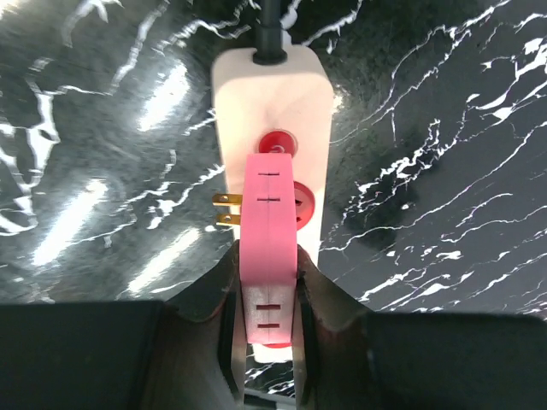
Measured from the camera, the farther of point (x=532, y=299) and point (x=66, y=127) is point (x=532, y=299).
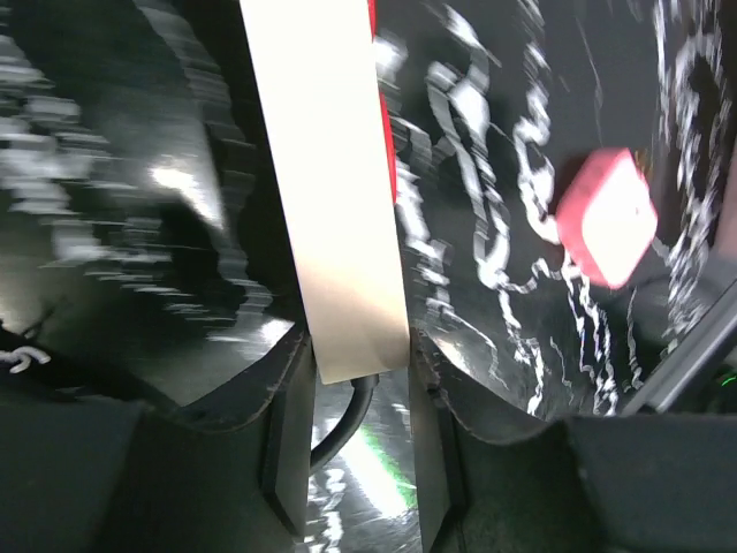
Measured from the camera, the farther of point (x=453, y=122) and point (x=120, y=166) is point (x=453, y=122).
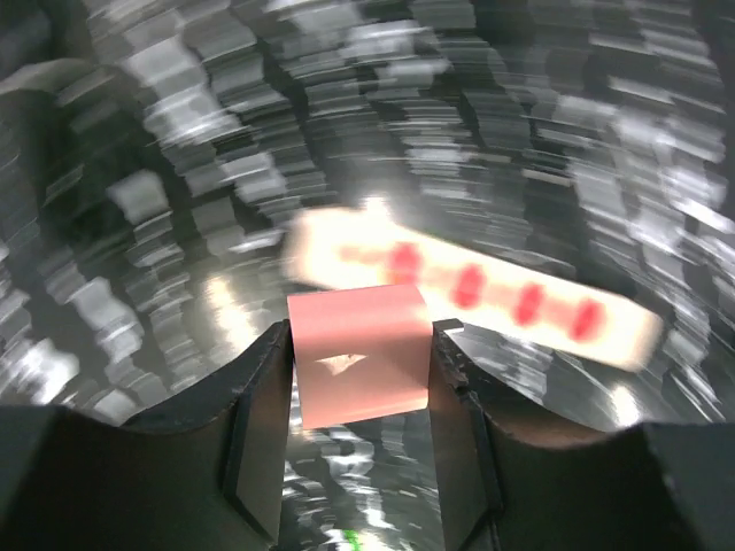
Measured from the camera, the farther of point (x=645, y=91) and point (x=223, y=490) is point (x=645, y=91).
